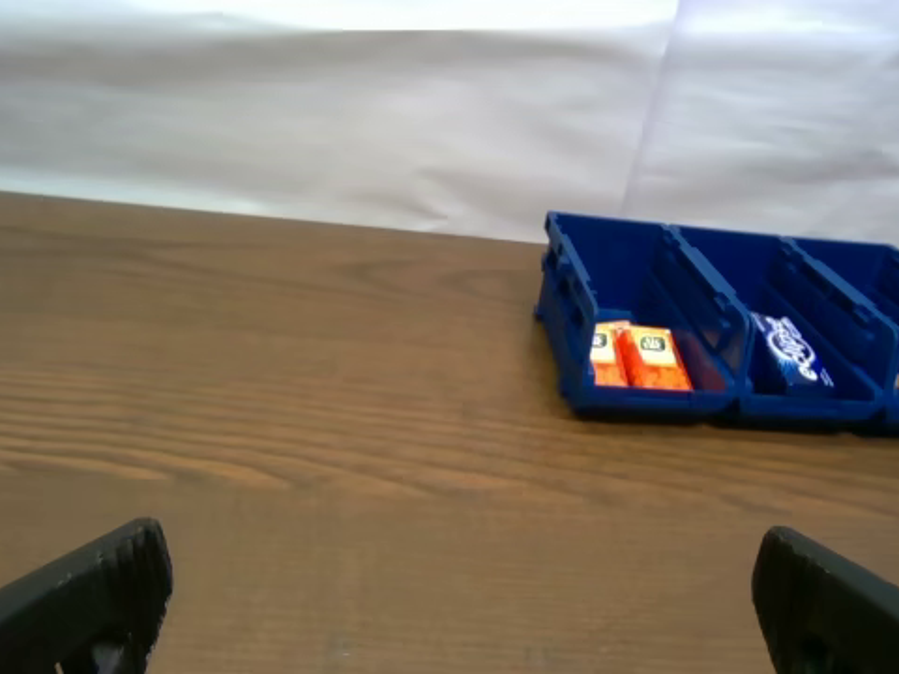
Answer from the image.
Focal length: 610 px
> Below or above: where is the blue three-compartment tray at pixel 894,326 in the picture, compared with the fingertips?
above
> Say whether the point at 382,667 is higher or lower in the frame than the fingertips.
lower
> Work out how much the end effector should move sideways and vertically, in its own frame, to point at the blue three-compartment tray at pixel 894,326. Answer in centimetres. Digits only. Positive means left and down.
-25.9, 8.7
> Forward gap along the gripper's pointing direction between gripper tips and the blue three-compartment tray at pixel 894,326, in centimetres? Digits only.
28.5
